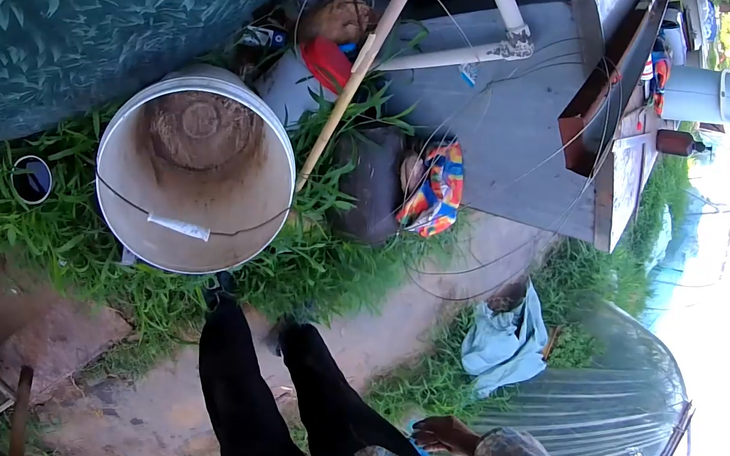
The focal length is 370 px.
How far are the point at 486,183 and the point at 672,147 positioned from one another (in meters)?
0.587

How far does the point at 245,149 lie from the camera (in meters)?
0.800

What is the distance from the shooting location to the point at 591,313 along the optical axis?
188.0 cm

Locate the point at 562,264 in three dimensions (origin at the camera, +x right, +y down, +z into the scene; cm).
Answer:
(114.8, 25.6, 194.2)

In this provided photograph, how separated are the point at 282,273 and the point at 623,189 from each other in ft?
2.843

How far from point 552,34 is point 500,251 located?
1311mm

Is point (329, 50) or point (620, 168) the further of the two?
point (329, 50)

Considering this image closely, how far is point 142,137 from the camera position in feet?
2.174

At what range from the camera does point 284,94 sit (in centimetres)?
73.0

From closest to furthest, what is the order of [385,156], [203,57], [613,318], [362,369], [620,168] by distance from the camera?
1. [620,168]
2. [203,57]
3. [385,156]
4. [362,369]
5. [613,318]

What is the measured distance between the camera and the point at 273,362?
46.77 inches

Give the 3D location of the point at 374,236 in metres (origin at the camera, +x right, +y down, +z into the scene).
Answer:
(0.027, 0.023, 0.999)

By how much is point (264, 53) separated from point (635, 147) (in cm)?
88.2

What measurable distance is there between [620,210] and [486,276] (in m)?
1.082

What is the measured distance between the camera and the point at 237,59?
0.804 metres

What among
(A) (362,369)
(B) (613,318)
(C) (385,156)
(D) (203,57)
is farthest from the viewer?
(B) (613,318)

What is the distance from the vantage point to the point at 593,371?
1568 mm

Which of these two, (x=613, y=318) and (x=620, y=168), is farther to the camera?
(x=613, y=318)

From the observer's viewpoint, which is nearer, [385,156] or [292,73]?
[292,73]

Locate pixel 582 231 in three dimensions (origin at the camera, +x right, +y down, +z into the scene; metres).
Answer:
(0.481, 0.027, 0.720)

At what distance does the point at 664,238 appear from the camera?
8.298 ft

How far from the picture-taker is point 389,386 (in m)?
1.451

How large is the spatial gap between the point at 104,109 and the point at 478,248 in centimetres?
146.4
